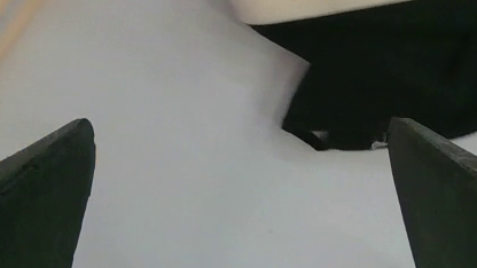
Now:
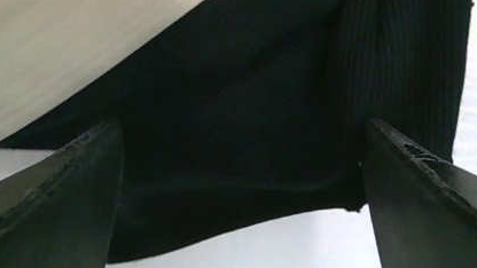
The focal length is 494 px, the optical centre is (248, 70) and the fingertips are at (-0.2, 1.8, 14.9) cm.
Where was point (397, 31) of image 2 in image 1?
out of view
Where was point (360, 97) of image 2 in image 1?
[473, 72]
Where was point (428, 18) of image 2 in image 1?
out of view
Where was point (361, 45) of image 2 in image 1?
out of view
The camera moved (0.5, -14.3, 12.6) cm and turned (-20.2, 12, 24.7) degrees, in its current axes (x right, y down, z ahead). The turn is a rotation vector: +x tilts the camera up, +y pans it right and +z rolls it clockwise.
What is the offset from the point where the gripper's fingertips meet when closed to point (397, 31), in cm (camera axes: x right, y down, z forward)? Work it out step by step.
Same point in image 1: out of view, so can't triangulate
Depth by eye ≈ 13.6 cm
Right of the camera = (x - centre x) · depth / focal length = (397 - 248) · 13.6 / 494 = 4.1 cm
Down from the camera = (y - centre y) · depth / focal length = (31 - 70) · 13.6 / 494 = -1.1 cm
From the fingertips = (right, down, depth) - fingertips = (4.1, -1.1, 13.6) - (-0.2, 1.8, 14.9) = (4.3, -2.9, -1.3) cm
Would the fingertips close on that exact spot? no
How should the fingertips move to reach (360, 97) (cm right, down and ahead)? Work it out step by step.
Same point in image 1: (473, 72)
Lens distortion: small
With the camera's turn undone = (473, 72) rotated by (20.2, -12, -24.7) degrees = (316, -176)
Parallax in y = -176 - 97 = -273 px
Pixels from centre = -176 - 70 = -246 px
Depth = (focal length · move down - pixels from centre · move ahead) / parallax = (494 · (-14.3) - (-246) · 12.6) / (-273) = (-7064.2 - (-3099.6)) / (-273) = -3964.6 / (-273) = 14.5 cm
Right of the camera = (x - centre x) · depth / focal length = (360 - 248) · 14.5 / 494 = 3.3 cm
Down from the camera = (y - centre y) · depth / focal length = (97 - 70) · 14.5 / 494 = 0.8 cm
From the fingertips = (right, down, depth) - fingertips = (3.3, 0.8, 14.5) - (-0.2, 1.8, 14.9) = (3.5, -1.0, -0.4) cm
Would the fingertips close on that exact spot? maybe
